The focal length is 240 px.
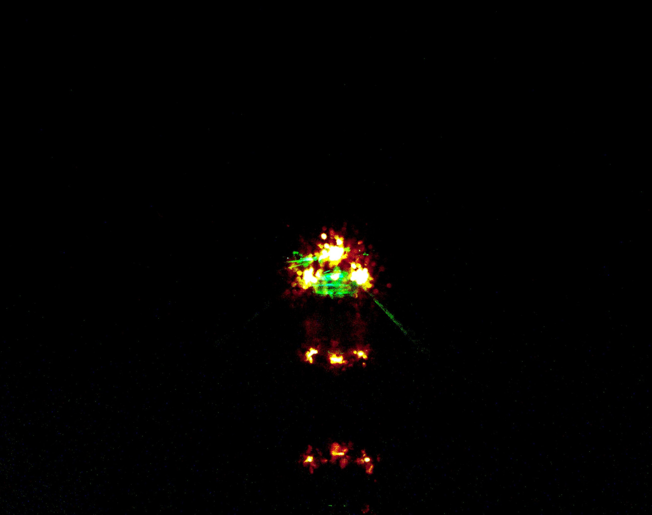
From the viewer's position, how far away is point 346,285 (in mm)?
7294

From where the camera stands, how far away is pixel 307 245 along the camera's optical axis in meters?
7.39

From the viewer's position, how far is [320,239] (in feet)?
24.3

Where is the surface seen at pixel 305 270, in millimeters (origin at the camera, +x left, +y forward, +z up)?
(767, 7415, -441)

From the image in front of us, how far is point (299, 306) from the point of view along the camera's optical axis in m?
7.51

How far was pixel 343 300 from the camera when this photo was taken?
737cm

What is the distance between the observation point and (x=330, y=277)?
735cm

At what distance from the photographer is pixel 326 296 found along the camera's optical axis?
24.1 ft

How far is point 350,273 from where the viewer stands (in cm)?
735

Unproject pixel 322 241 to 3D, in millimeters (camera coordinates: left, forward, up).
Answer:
(255, 7389, 434)

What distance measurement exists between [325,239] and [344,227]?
677 mm

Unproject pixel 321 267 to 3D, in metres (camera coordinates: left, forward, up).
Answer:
(0.28, 7.32, -0.34)

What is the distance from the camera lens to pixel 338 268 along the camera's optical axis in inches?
290

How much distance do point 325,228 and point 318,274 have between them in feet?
4.61
